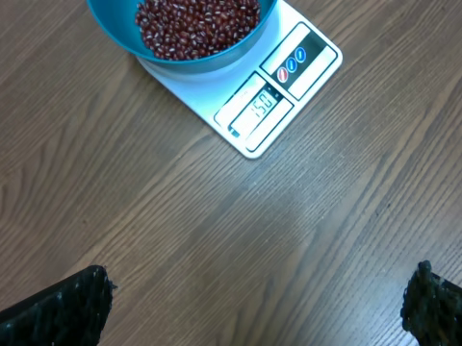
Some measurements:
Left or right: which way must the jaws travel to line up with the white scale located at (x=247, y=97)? Pretty sure it's left.
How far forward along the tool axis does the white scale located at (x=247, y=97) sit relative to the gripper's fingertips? About 10.0 in along the axis.
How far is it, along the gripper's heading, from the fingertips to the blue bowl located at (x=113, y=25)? Approximately 8.8 in.
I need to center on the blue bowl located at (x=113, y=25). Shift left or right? Going by the photo, left.
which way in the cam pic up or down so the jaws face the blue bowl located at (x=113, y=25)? Shift up, then it points at the blue bowl located at (x=113, y=25).
